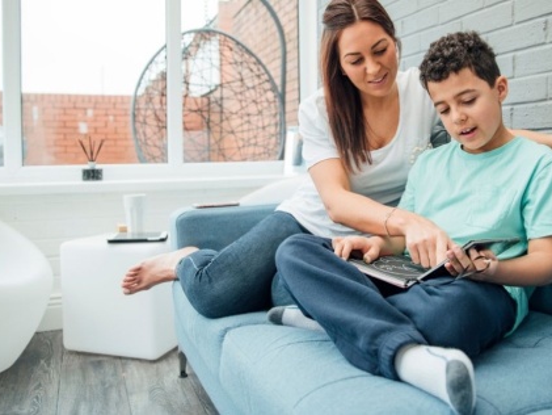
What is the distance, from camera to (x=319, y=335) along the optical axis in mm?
1293

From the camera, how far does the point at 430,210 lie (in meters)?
1.46

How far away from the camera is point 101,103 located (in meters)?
3.22

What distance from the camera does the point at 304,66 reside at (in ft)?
11.7

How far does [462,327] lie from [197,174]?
2.46 metres

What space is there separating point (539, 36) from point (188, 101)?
6.78 feet

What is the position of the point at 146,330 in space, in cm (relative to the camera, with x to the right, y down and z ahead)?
(-51, 48, 236)

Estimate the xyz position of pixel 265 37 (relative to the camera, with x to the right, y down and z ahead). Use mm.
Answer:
(-62, -1024, 3590)

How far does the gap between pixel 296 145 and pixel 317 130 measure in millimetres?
1261

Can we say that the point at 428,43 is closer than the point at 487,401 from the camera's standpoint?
No

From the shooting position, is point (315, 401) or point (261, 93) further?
point (261, 93)

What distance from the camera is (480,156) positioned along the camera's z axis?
1.39m

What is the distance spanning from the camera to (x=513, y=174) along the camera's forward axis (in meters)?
1.30

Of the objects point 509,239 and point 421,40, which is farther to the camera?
point 421,40

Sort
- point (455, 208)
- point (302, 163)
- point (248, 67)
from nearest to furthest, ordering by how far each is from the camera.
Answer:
point (455, 208)
point (302, 163)
point (248, 67)

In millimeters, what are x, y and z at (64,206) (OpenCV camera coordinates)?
(-1013, -3, 2936)

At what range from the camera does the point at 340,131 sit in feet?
5.47

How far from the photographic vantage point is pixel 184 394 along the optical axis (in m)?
2.03

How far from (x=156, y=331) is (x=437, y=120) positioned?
1374mm

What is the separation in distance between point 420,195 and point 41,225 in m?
2.04

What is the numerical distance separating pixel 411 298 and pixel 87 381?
1484mm

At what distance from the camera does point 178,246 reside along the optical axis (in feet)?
6.59

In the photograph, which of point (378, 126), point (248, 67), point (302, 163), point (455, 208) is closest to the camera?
point (455, 208)
